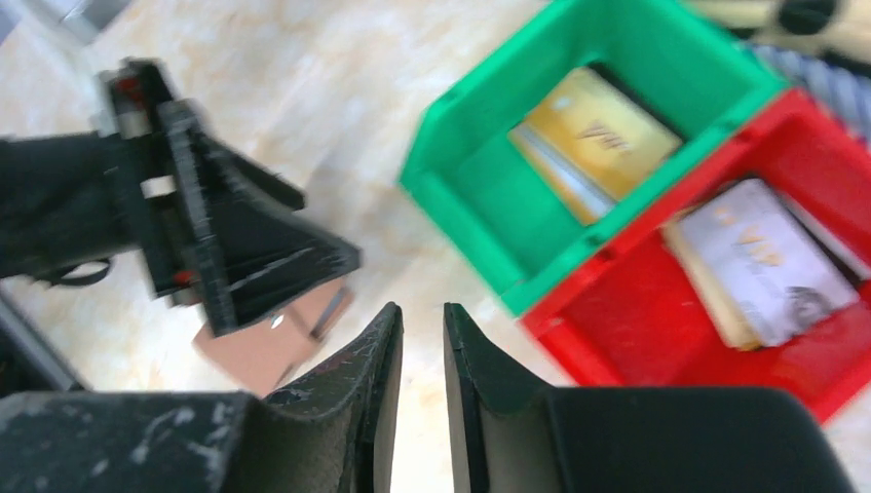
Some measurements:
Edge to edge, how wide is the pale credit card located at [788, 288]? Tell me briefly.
0.056 meters or so.

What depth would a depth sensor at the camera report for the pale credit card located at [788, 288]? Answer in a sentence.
It's about 0.251 meters away.

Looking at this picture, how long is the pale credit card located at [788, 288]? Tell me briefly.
0.087 meters.

